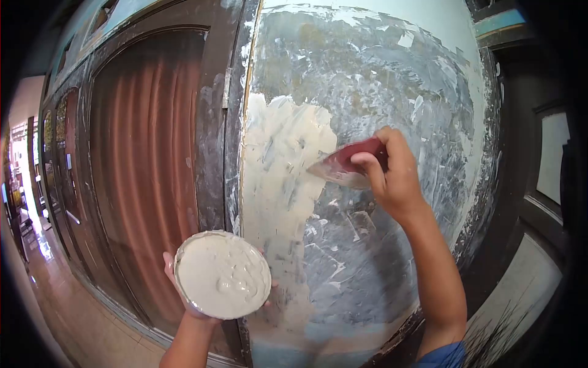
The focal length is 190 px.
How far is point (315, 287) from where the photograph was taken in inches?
16.72

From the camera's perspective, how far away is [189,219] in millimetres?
760

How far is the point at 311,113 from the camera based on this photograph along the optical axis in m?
0.313

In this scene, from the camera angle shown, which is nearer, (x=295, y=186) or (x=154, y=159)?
(x=295, y=186)

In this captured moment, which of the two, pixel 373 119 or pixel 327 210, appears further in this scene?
pixel 327 210

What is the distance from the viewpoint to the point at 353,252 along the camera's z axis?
38.7 cm

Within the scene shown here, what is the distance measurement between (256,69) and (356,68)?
18.3 centimetres

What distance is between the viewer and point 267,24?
0.856 ft

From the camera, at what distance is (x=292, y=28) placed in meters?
0.261

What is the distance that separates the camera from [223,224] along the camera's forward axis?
0.408 metres

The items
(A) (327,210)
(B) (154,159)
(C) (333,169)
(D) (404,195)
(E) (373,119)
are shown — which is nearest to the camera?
(D) (404,195)

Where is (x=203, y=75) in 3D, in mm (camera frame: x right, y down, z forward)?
(-172, -231, 313)

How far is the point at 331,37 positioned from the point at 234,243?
0.416m

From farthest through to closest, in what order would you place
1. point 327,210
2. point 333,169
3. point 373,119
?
point 327,210
point 373,119
point 333,169

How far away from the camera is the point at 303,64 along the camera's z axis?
286 millimetres

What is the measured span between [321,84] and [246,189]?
243 millimetres

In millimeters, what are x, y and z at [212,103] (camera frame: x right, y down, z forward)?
(-148, -168, 328)

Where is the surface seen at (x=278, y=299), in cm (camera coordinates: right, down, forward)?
(-2.3, 30.6, 45.1)

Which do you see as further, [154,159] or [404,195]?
[154,159]

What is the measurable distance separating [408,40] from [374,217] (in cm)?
39.2

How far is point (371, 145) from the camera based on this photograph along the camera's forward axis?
21.2cm

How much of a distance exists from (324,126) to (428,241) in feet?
0.832

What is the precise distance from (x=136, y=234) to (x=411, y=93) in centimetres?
114.8
